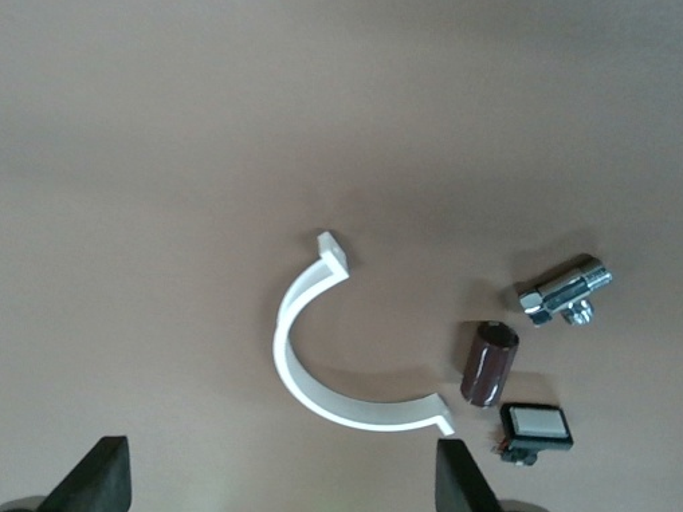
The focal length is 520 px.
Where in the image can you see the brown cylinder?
(x=486, y=361)

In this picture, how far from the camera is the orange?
The camera can't see the orange from here.

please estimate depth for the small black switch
41.4cm.

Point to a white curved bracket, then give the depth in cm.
(x=313, y=392), 40.6cm

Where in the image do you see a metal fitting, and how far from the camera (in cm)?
(x=562, y=291), 35.3cm

